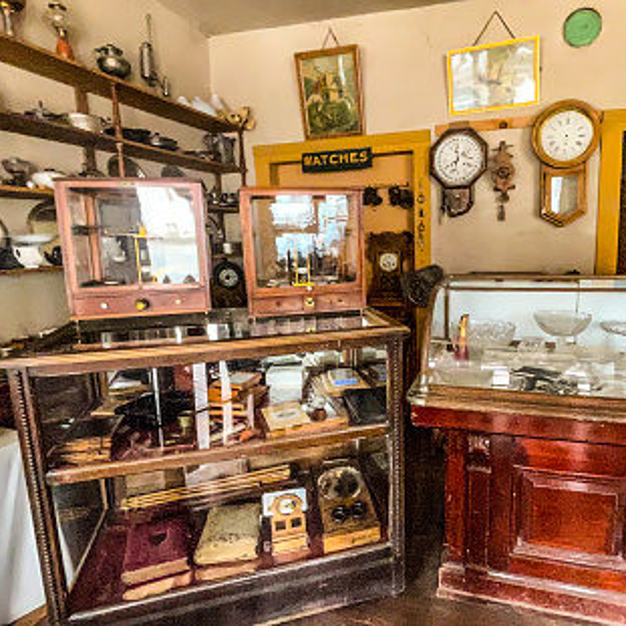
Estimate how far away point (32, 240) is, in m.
2.172
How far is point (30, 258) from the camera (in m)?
2.150
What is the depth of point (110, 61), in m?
2.623
